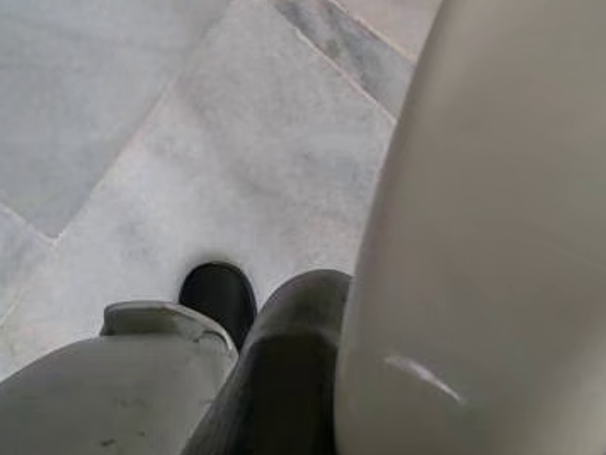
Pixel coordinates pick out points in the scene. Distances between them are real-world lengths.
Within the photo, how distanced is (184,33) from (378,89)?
0.599ft

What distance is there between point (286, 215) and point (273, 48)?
15.1 centimetres

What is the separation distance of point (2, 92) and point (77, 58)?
0.07m

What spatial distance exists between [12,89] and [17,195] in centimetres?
9.5

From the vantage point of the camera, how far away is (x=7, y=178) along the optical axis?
0.63m

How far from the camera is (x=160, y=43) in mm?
632

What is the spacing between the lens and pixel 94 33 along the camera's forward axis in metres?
0.63

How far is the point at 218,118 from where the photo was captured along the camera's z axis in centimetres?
63.4

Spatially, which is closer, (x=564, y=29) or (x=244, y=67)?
(x=564, y=29)

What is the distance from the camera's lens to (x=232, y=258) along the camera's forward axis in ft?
2.10

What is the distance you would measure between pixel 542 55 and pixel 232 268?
22.45 inches

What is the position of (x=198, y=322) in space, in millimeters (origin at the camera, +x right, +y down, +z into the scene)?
(-36, 33, 239)

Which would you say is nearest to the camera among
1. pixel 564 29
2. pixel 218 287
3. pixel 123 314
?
pixel 564 29

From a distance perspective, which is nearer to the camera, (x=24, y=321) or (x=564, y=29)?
(x=564, y=29)

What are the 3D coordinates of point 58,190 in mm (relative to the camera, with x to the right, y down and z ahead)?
(-222, -34, 633)

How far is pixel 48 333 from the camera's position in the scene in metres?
0.64

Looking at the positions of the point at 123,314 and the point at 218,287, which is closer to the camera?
the point at 123,314

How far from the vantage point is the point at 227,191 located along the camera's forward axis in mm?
637

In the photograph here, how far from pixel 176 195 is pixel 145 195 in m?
0.03

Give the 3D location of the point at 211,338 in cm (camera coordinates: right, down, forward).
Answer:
(-2.9, 3.5, 22.0)

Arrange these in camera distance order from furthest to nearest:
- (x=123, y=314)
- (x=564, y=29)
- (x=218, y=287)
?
(x=218, y=287), (x=123, y=314), (x=564, y=29)

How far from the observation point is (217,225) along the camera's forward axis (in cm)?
63.8

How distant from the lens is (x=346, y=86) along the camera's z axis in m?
0.64
